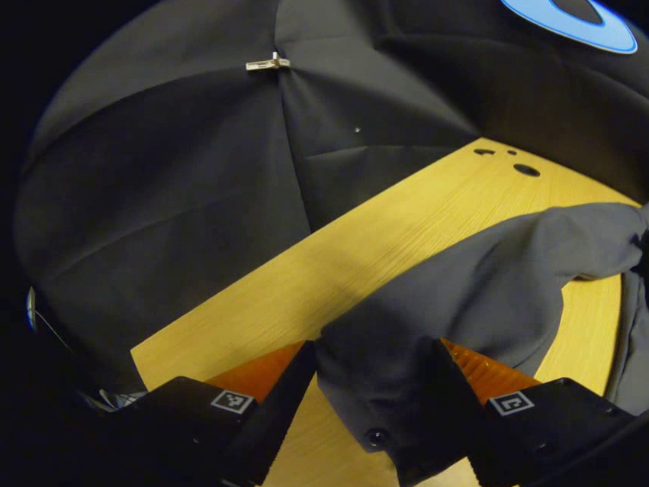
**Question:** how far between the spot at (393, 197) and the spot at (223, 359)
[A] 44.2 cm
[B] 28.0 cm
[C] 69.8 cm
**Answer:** B

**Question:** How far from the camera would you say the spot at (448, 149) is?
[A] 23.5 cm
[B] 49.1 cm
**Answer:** B

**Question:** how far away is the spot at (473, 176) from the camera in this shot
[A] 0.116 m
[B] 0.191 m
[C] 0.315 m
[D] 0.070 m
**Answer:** C

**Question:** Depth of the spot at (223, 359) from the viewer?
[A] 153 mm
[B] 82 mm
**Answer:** A

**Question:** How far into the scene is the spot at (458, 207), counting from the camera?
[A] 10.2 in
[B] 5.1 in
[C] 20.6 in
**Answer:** A

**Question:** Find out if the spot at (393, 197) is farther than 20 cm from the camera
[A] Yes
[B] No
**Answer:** A

